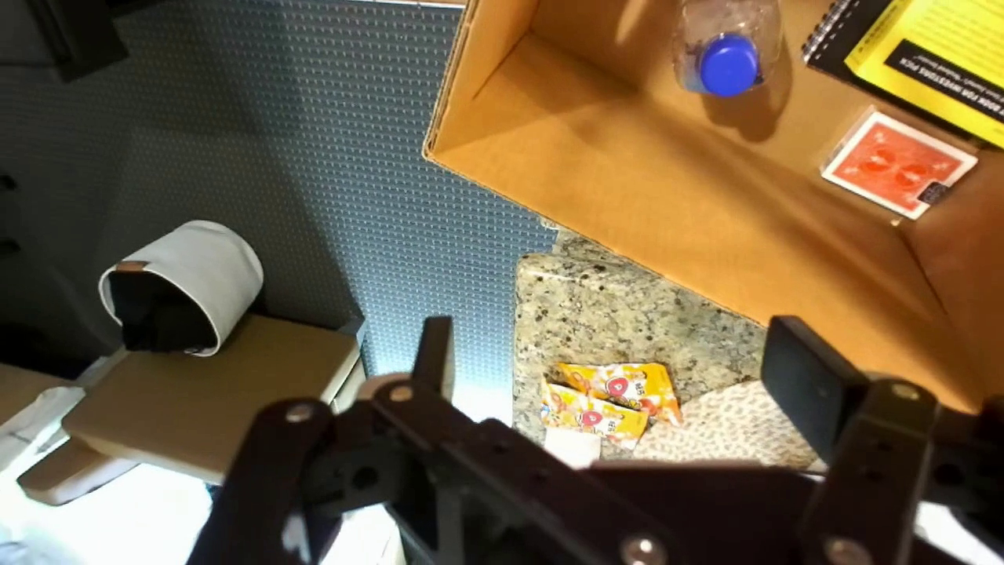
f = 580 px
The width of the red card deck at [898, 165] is 6.7 centimeters.
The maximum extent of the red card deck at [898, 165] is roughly 9.4 centimeters.
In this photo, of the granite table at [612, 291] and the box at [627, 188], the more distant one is the granite table.
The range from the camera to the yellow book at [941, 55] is 41.0 centimeters.
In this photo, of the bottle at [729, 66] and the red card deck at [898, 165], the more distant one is the red card deck.
